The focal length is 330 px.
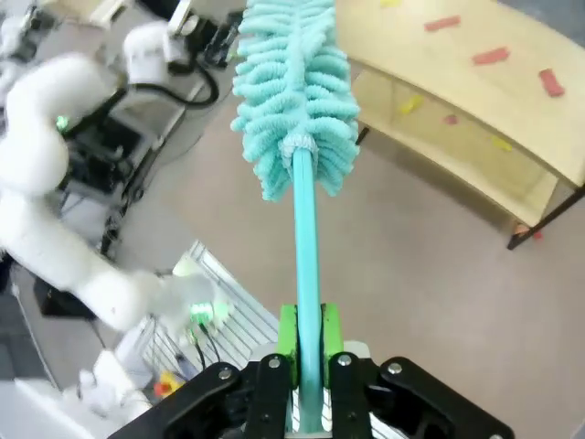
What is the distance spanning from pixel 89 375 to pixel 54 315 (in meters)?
1.248

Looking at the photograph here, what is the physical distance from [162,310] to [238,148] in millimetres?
453

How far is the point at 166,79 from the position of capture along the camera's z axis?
2.222ft

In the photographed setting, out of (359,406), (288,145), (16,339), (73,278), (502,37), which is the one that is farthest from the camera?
(16,339)

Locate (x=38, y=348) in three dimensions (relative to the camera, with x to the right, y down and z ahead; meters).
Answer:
(-2.528, 1.222, 2.449)

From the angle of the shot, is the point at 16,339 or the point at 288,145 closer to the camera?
the point at 288,145

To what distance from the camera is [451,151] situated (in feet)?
1.551

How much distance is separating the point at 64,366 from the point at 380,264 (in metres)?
2.932

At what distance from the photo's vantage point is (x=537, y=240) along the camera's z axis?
522mm

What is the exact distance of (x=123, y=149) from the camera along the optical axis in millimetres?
2029

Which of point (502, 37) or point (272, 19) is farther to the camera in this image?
point (502, 37)

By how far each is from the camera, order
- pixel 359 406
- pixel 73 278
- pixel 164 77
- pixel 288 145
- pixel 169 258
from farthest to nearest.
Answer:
pixel 169 258
pixel 164 77
pixel 73 278
pixel 288 145
pixel 359 406

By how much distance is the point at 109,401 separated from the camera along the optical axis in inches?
33.68

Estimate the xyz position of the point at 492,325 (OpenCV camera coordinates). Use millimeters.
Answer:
(381, 187, 528)

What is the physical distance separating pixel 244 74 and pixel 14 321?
3.877m

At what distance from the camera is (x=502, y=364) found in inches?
19.75

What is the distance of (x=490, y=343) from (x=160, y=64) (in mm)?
900

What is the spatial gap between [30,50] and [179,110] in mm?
1432

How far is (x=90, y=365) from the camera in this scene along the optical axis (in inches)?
82.28

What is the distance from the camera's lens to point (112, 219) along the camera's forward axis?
2.180m

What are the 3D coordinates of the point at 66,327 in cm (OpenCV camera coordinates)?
(-193.9, 87.0, 228.8)

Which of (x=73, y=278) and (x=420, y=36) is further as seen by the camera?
(x=73, y=278)

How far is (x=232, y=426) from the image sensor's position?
0.098m
